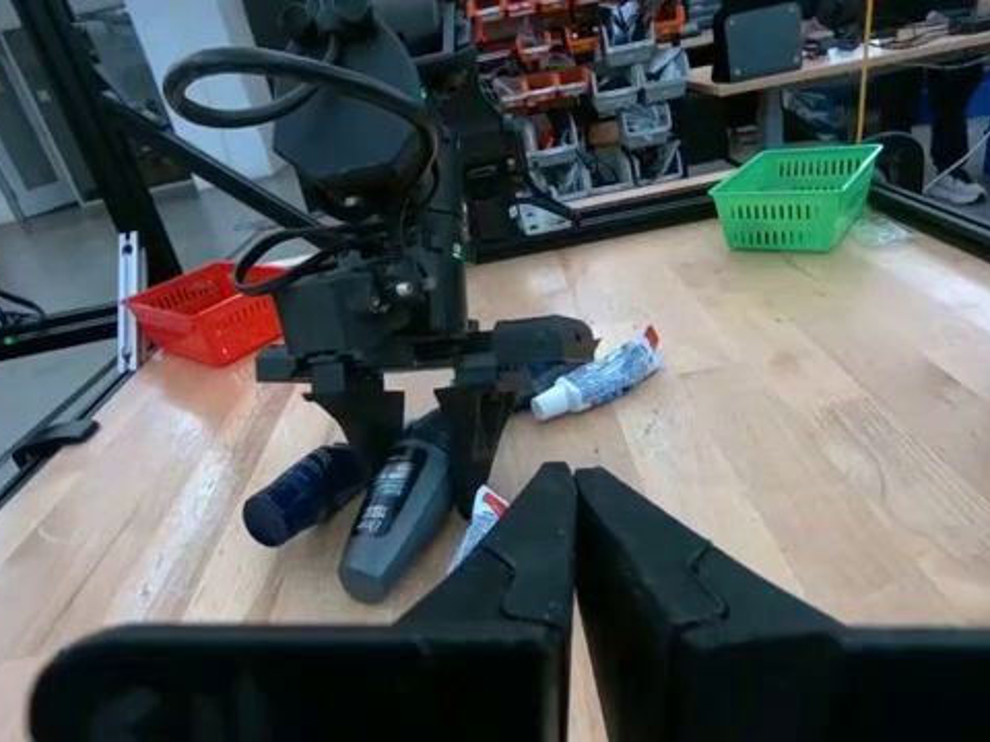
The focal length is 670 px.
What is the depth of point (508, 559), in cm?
7.1
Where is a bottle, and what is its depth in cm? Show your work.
Location: (409, 501)
Endpoints: (370, 489), (437, 528)
Apparent size = √((437 − 370)² + (528 − 489)²) = 78 px
Physical size ≈ 3.9 cm
Distance from the camera = focal length × physical size ÷ apparent size = 670 × 3.9 ÷ 78 = 33.5 cm
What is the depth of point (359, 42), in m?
0.27
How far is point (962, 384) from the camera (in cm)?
36.7
